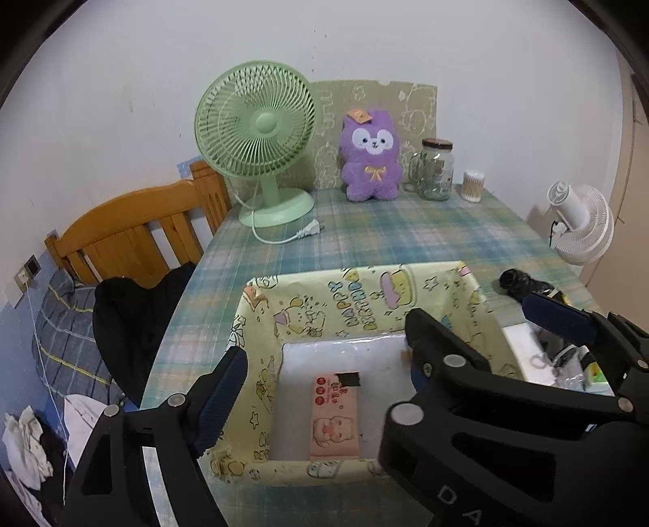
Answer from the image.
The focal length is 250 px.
Which is nearer in depth, the point at (x=383, y=308) or the point at (x=153, y=334)? Reply in plain English.
Answer: The point at (x=383, y=308) is in front.
Estimate the true distance between the point at (x=221, y=465) and the point at (x=383, y=308). No need to be exact. Reply in plain English.
Answer: My estimate is 183 mm.
What depth would a depth sensor at the camera report for the point at (x=369, y=386)? No need to be exact. Reply in plain English.
Answer: It's about 219 mm away.
The point at (x=221, y=465): more than 200 mm from the lens or not? Reply YES or NO.
Answer: NO
For this image, determine the depth of the point at (x=134, y=368). No need to be exact. Reply in plain English.
Answer: The depth is 479 mm.
Tell me the distance from the camera to the point at (x=440, y=331). No need to be exact. Reply in plain English.
Answer: It's 86 mm away.
please estimate depth for the point at (x=362, y=289)
No need to be exact. Reply in plain English.
Answer: 214 mm from the camera.
